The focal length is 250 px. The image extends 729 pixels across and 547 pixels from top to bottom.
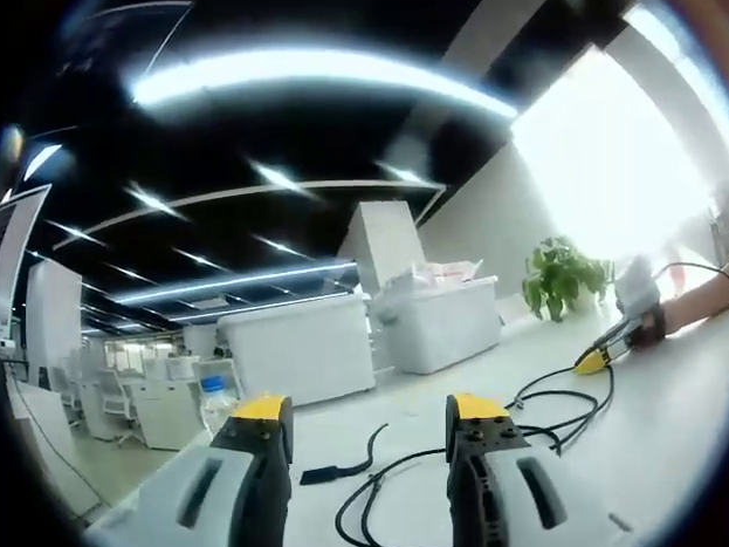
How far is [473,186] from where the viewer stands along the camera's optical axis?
119.56 inches

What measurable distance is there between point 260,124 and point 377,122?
1.185m

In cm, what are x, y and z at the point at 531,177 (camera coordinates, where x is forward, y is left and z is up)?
(213.5, -185.2, 108.2)

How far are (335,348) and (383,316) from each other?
218 mm

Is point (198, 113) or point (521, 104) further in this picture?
point (521, 104)

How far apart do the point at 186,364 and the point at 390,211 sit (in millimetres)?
3115

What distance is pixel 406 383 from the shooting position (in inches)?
24.90

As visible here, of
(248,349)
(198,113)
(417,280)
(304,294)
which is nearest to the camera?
(248,349)

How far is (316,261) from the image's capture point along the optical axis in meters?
4.824

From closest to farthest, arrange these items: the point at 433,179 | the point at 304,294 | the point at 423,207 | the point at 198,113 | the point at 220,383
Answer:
the point at 220,383 → the point at 198,113 → the point at 433,179 → the point at 423,207 → the point at 304,294

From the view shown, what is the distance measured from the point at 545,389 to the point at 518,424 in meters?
0.105

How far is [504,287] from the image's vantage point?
8.974 feet

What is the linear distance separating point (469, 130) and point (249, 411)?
314.1 cm

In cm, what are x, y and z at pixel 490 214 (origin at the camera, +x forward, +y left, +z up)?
(283.0, -162.5, 76.3)

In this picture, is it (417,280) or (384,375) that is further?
(384,375)

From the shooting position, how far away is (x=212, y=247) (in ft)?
11.633

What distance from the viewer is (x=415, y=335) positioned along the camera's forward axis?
26.67 inches

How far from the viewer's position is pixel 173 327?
459.7cm

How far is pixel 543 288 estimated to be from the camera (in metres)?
0.762

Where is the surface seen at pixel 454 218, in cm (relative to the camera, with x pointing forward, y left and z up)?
(352.4, -136.6, 84.2)

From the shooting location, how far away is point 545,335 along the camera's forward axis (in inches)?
23.77

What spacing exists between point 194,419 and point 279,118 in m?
3.007

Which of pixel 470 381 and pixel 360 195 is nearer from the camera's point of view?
pixel 470 381
